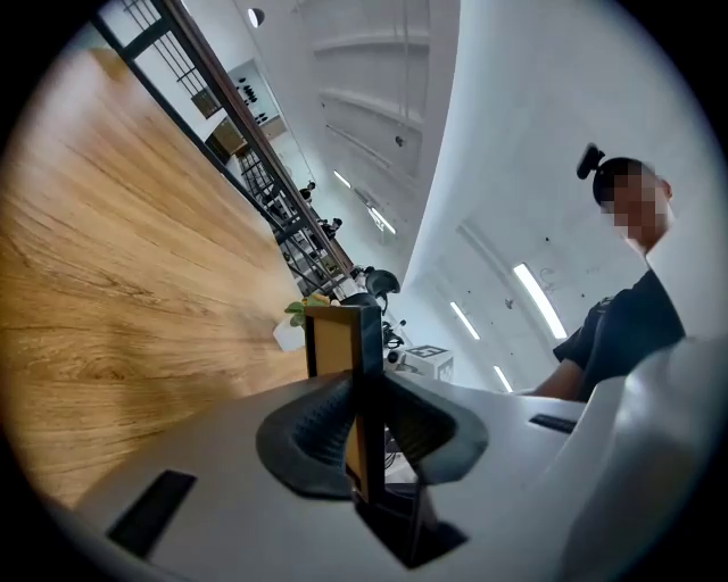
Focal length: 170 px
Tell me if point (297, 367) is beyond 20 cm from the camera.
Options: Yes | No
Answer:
Yes
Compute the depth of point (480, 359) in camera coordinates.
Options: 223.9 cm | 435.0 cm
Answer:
435.0 cm
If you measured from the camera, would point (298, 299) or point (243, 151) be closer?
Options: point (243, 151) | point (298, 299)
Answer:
point (298, 299)
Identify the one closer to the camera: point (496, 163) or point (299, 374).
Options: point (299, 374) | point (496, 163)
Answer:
point (299, 374)
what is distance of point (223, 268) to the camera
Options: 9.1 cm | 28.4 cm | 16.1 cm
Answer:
28.4 cm
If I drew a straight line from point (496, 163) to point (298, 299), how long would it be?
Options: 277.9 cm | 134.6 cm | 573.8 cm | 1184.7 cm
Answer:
277.9 cm
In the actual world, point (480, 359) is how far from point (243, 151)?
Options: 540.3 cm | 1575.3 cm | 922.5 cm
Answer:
922.5 cm
